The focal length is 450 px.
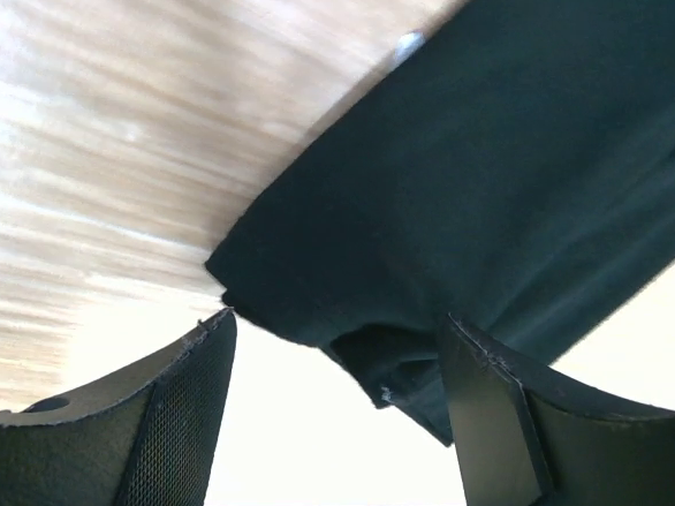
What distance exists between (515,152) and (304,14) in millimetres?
90

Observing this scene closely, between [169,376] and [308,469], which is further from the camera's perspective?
[308,469]

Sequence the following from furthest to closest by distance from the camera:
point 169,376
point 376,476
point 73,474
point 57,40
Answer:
point 376,476 > point 57,40 > point 169,376 > point 73,474

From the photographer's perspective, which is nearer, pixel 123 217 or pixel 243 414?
pixel 123 217

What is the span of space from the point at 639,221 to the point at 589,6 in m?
0.097

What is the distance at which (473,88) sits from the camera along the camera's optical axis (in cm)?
15.2

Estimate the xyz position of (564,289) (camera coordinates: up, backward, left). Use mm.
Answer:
(-17, -199, -102)

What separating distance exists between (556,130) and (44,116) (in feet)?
0.547

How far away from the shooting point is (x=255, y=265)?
16.2 cm

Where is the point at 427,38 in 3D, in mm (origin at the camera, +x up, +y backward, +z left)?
(68, -143, -29)

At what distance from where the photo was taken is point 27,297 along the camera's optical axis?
14.7 cm

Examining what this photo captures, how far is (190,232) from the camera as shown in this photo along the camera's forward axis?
0.498 ft

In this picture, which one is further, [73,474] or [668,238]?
[668,238]

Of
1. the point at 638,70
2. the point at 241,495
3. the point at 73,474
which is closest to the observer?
the point at 73,474

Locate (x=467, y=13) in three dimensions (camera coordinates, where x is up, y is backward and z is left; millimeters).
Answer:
(75, -141, -41)

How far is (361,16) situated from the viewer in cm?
13.4

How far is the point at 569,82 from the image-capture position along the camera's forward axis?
15.9cm

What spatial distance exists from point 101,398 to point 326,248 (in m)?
0.100

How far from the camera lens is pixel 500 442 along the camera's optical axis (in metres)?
0.090

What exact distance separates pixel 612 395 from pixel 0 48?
157mm

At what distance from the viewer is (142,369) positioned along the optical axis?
94 mm

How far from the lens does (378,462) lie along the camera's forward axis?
24.7 centimetres

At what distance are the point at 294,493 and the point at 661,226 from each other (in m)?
0.226
